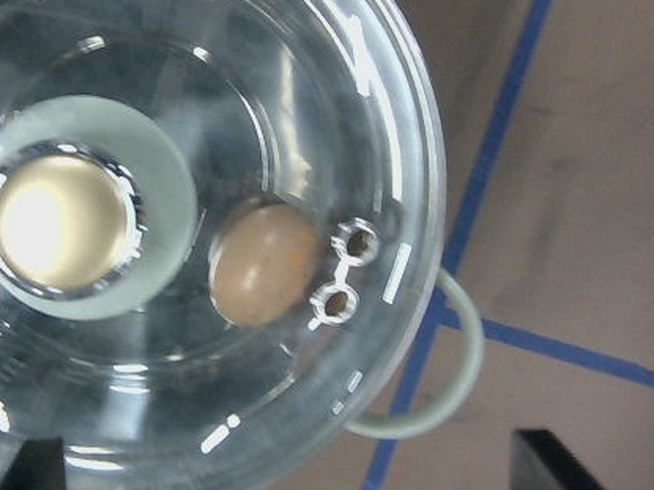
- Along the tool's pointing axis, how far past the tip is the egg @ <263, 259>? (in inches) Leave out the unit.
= 6.3
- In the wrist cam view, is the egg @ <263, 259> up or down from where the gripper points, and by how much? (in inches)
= up 0.4
